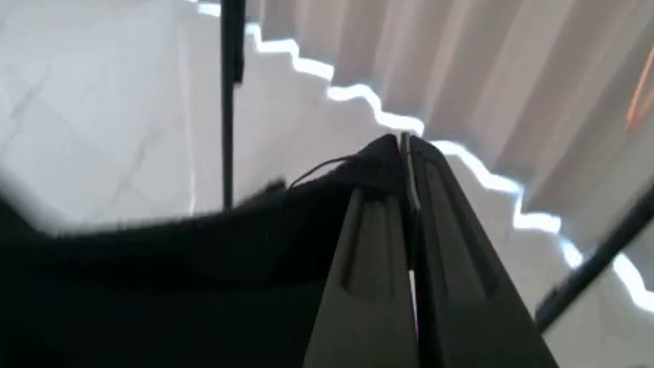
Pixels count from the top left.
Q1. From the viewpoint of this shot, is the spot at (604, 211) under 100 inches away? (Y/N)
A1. Y

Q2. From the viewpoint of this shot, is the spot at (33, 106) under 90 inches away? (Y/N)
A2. Y

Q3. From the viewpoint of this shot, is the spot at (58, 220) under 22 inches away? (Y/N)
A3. N

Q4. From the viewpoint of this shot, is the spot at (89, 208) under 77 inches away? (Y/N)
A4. Y

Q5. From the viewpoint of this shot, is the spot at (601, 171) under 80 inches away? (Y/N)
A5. Y

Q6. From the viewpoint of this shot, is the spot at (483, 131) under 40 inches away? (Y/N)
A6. N

